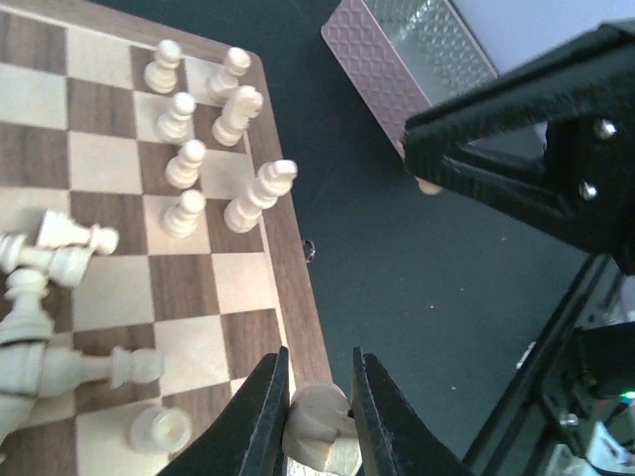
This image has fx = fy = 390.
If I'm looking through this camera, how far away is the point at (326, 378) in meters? 0.076
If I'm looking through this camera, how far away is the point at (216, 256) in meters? 0.194
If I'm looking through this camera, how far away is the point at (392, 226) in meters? 0.314
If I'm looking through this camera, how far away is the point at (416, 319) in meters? 0.289
